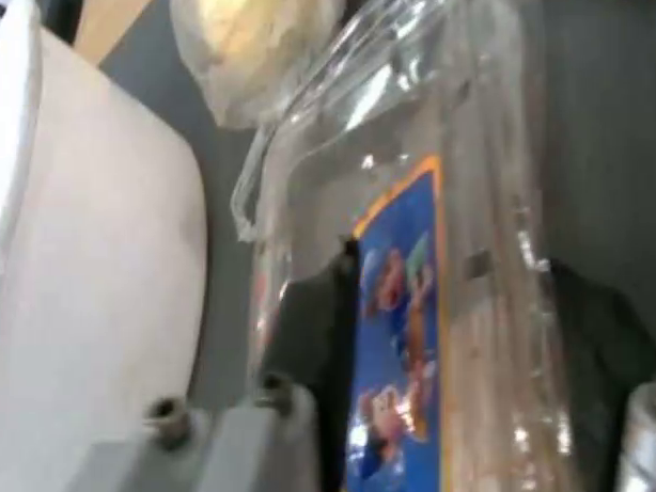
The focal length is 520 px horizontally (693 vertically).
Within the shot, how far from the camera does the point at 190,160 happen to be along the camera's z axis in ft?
1.015

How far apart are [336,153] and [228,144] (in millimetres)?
129

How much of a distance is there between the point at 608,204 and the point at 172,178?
0.223 meters

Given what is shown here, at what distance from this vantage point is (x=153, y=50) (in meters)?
0.425

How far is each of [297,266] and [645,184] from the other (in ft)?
0.370

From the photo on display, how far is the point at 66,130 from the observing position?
9.45 inches

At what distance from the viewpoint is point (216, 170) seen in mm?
302

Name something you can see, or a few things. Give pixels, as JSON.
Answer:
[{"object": "clear hinged tray", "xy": [469, 349]}]

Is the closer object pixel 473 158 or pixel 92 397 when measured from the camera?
pixel 473 158

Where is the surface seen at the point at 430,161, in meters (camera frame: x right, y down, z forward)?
(0.029, -0.018, 0.147)

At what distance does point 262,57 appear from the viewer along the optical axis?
0.233m

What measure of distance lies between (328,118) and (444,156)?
0.192ft

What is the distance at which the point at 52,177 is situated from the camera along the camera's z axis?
22.9cm

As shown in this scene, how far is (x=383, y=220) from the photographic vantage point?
156mm

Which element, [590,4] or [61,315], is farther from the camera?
[61,315]

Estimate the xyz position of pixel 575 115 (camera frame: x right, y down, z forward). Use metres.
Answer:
(0.066, -0.027, 0.134)

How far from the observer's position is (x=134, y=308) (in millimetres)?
255

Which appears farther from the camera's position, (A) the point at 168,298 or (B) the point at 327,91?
(A) the point at 168,298
